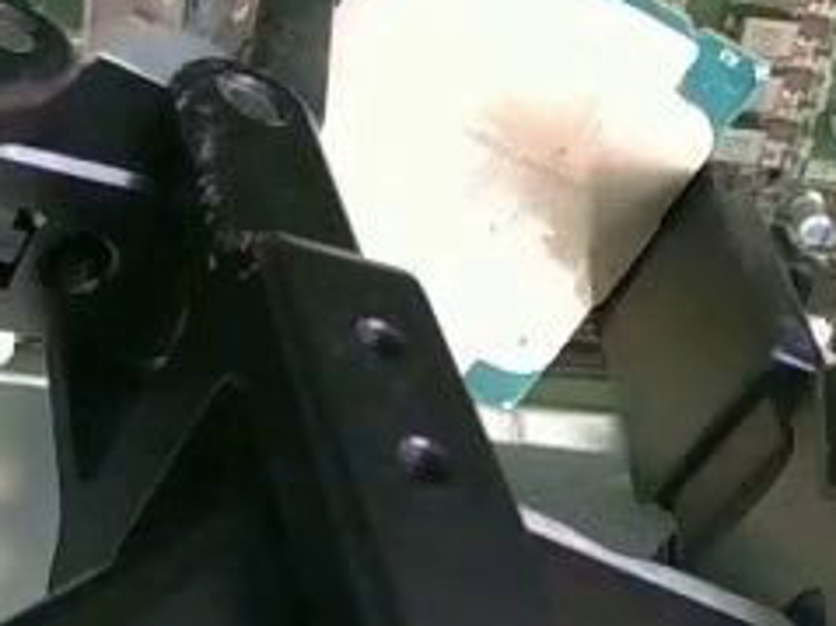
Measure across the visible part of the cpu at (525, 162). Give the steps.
Physical span ≈ 4.2 cm
Edges: (334, 22), (642, 247)
Span in pixels = sqrt((642 - 334)^2 + (247 - 22)^2) = 381 px
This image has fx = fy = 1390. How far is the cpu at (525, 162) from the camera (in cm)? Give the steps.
Depth = focal length * physical span / span in pixels = 1390 * 4.2 / 381 = 15.3 cm
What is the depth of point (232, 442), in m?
0.09
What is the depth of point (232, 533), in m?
0.08
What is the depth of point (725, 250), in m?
0.14
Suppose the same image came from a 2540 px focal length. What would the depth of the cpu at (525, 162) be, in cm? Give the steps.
Depth = focal length * physical span / span in pixels = 2540 * 4.2 / 381 = 28.0 cm
